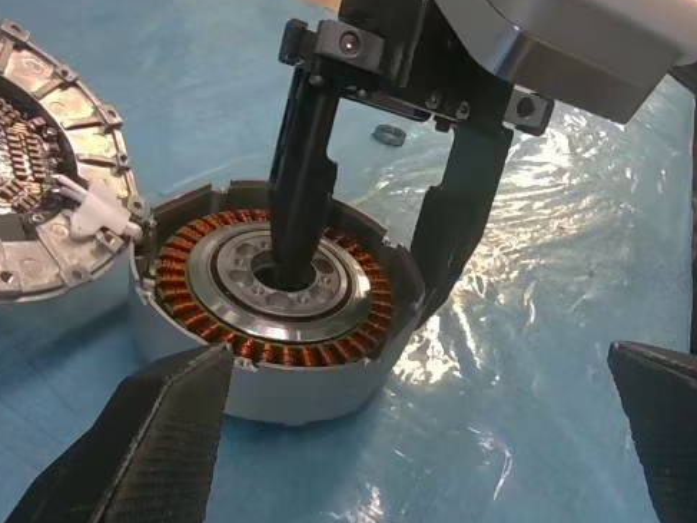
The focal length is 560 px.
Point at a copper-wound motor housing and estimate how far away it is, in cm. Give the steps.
Position in the image: (317, 347)
Edge pixels: (149, 232), (391, 366)
Span in the image = sqrt((391 - 149)^2 + (366 - 232)^2) = 277 px
Physical span ≈ 9.1 cm
Distance = focal length * physical span / span in the image = 560 * 9.1 / 277 = 18.4 cm
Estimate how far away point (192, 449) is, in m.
0.083
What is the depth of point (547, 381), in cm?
23.7
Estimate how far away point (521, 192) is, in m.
0.367
